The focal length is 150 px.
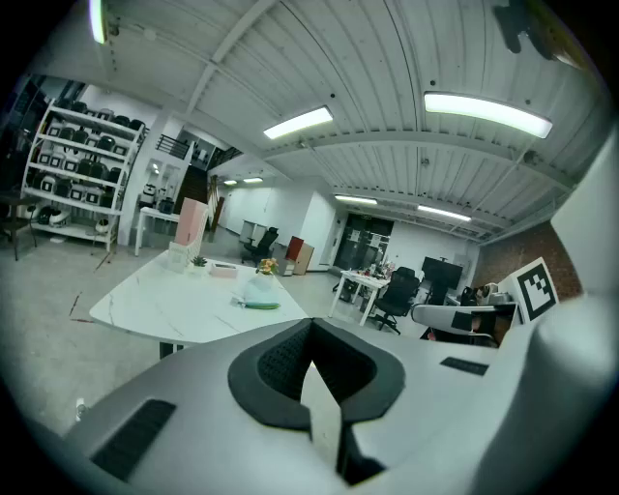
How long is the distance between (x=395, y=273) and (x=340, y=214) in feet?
10.140

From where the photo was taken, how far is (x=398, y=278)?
230.5 cm

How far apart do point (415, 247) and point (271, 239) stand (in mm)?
4305

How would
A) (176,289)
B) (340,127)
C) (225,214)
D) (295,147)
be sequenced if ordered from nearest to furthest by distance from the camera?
(176,289) < (340,127) < (295,147) < (225,214)

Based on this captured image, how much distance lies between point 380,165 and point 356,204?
216.2 centimetres

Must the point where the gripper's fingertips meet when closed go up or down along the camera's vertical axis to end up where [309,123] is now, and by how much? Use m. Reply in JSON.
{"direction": "up", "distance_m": 1.656}

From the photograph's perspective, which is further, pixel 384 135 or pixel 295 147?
pixel 295 147

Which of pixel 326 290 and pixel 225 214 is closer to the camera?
pixel 326 290

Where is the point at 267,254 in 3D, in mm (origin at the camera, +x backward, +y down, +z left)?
(-3825, 200, 1145)

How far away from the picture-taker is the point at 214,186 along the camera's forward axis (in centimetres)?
433.0

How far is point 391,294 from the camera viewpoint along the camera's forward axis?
2.243 m

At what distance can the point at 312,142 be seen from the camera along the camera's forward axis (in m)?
2.421

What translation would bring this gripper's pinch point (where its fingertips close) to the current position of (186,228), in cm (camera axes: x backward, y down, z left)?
(-40.3, -13.3, 53.7)

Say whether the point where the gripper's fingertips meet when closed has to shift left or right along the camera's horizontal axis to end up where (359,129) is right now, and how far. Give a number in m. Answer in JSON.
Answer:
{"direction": "right", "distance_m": 0.749}

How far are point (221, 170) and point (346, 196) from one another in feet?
13.979

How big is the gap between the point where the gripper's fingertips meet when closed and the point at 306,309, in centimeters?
228.3

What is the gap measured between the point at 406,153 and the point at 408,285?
2226 mm

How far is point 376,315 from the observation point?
234.2cm

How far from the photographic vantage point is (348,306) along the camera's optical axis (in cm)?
278.8

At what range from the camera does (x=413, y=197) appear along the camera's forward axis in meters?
3.057

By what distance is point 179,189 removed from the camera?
349.3 cm

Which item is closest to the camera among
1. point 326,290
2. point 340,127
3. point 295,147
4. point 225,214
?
point 340,127

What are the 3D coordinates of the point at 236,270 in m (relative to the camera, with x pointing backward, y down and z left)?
(-0.719, 0.121, 0.388)

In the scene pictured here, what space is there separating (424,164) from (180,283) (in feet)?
10.360

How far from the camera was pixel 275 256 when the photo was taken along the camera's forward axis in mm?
3808

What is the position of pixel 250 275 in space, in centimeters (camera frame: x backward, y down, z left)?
(-83.5, 16.7, 35.5)

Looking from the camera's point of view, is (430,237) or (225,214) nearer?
(430,237)
